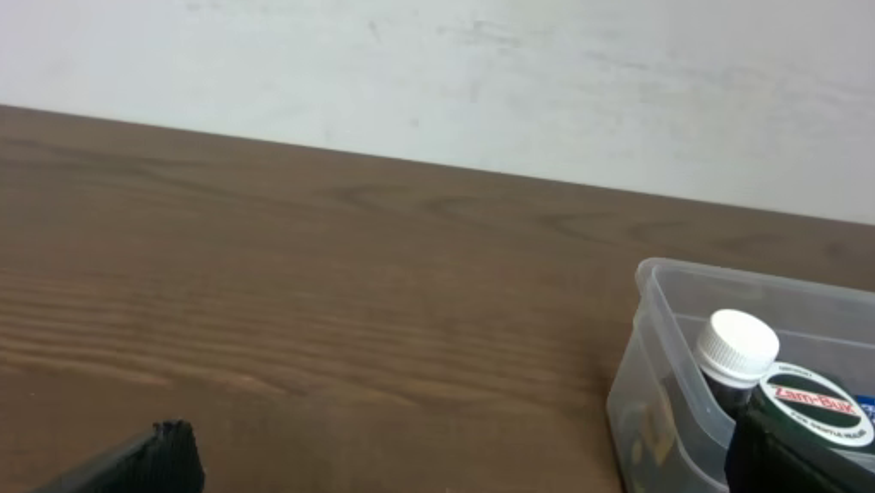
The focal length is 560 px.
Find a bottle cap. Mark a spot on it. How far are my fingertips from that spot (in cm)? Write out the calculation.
Where the fingertips would meet: at (444, 446), depth: about 9.5 cm
Bottle cap: at (738, 340), depth: about 23.2 cm
Forward = object depth - fingertip depth = 23.2 - 9.5 = 13.7 cm
Right of the fingertips: about 12.2 cm
Down from the fingertips: about 0.5 cm
Total distance = sqrt(forward^2 + right^2 + down^2) = sqrt(13.7^2 + 12.2^2 + 0.5^2) = 18.4 cm
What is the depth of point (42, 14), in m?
0.52
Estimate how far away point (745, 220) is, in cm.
63.8
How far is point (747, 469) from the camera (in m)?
0.09
